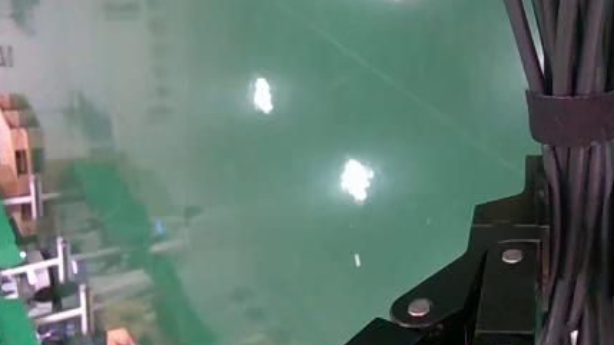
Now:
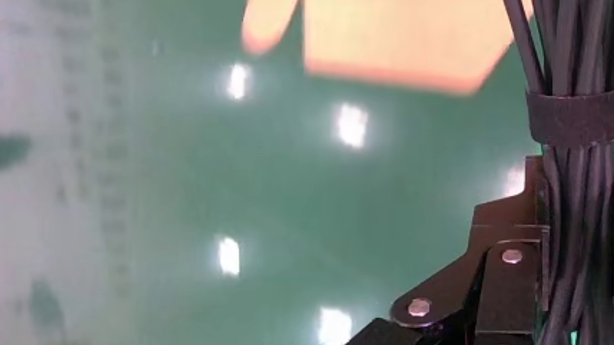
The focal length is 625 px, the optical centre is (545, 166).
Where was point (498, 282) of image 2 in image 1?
on the gripper
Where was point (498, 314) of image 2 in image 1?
on the gripper
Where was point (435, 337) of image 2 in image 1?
on the gripper
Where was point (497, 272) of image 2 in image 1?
on the gripper
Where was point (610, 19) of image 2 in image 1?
on the gripper
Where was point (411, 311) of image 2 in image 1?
on the gripper
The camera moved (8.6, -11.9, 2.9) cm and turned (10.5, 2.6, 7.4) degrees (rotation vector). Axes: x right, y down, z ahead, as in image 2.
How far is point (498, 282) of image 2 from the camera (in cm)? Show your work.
Same point in image 1: it moves with the camera, so can't triangulate
Estimated depth ≈ 11.4 cm
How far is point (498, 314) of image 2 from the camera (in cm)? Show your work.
Same point in image 1: it moves with the camera, so can't triangulate
Estimated depth ≈ 10.6 cm
